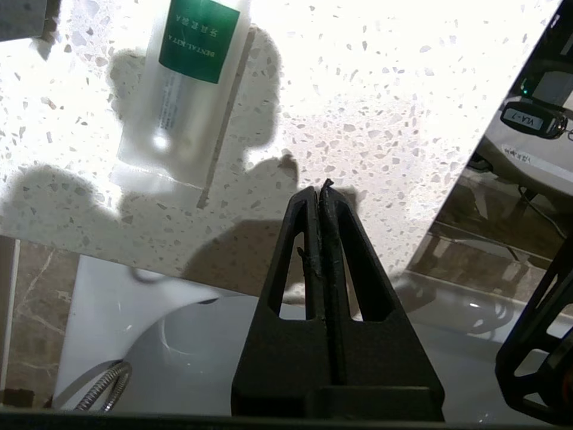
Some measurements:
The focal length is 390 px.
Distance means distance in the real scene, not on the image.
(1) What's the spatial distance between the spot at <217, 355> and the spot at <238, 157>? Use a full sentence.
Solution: The real-world distance between the spot at <217, 355> and the spot at <238, 157> is approximately 909mm.
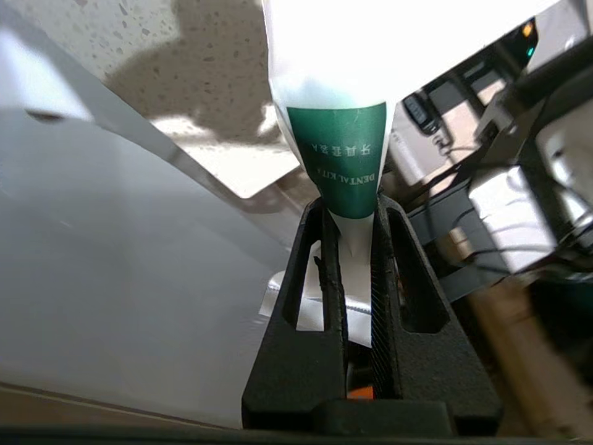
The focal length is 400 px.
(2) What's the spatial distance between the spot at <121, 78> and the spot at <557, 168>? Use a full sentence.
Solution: The real-world distance between the spot at <121, 78> and the spot at <557, 168> is approximately 384mm.
